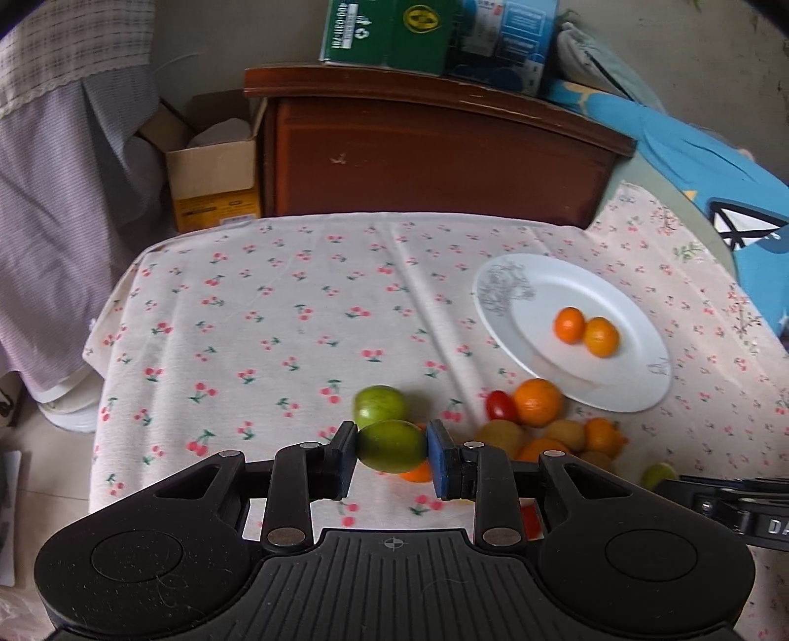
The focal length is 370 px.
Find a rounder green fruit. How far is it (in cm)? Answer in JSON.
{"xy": [387, 446], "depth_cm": 14.1}
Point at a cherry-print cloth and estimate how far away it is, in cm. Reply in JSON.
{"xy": [245, 337], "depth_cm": 24.9}
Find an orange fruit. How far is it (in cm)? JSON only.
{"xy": [538, 399], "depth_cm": 21.8}
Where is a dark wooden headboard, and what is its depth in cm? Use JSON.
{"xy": [351, 139], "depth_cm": 32.9}
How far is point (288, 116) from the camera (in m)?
0.29
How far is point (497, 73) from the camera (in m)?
0.48
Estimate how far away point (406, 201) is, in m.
0.40
